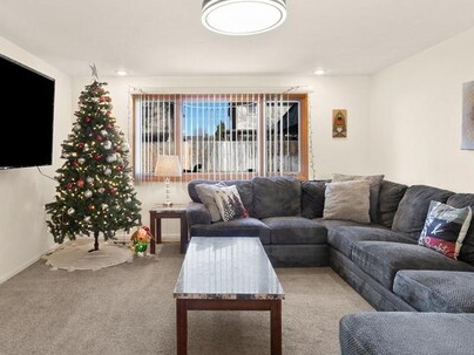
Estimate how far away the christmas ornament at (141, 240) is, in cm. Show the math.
Opposite edges: (141, 225), (141, 255)
Physical size ~ 36.6 cm
Apparent size = 255 - 225 = 30 px
Focal length ~ 340 px
Depth = focal length * physical size / apparent size = 340 * 36.6 / 30 = 414.8 cm
